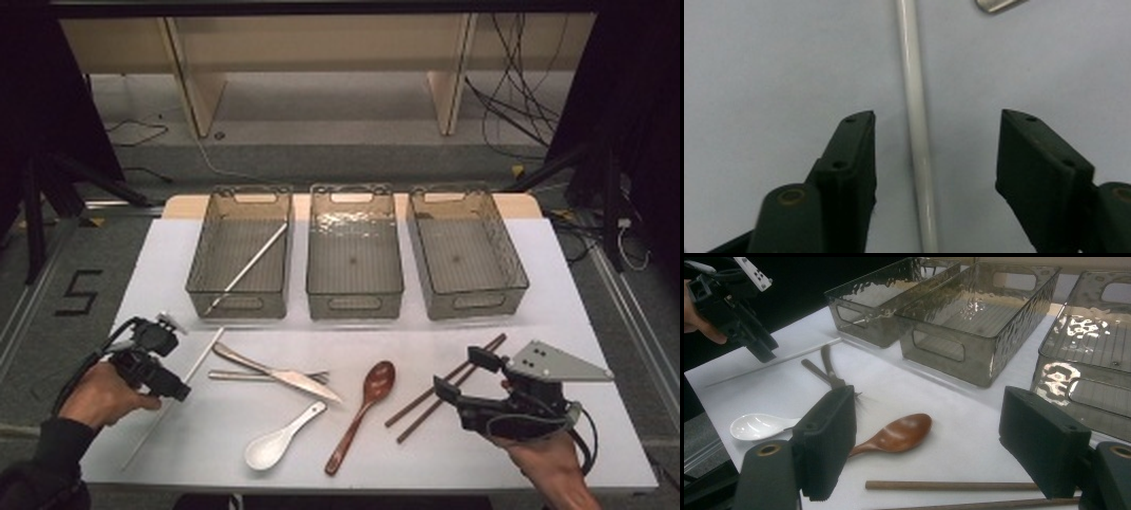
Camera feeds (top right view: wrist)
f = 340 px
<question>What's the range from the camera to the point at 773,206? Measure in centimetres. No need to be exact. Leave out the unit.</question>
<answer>7</answer>
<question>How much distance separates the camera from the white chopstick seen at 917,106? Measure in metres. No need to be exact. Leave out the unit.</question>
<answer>0.13</answer>
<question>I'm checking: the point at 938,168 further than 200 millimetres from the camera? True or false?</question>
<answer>False.</answer>
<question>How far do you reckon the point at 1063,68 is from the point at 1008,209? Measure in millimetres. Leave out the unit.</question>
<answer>57</answer>
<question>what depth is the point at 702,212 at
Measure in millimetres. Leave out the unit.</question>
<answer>131</answer>
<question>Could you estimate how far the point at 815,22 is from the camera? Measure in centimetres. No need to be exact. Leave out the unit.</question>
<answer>12</answer>
